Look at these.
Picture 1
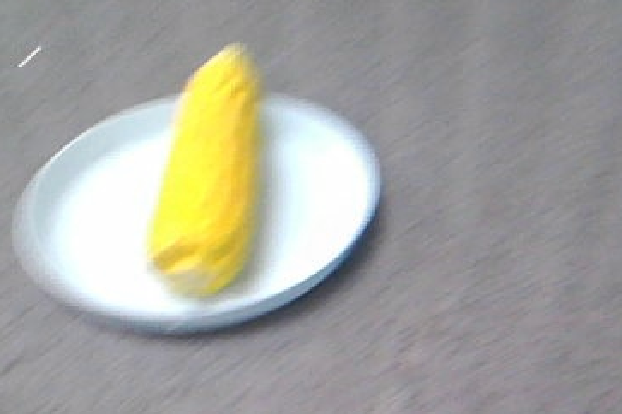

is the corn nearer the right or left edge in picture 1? left
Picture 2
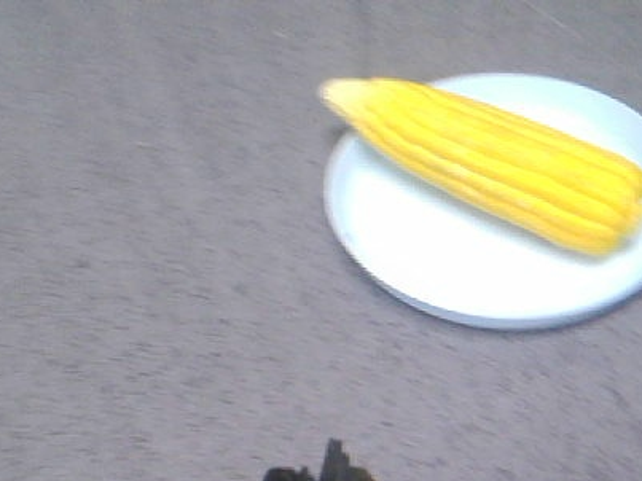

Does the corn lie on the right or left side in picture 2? right
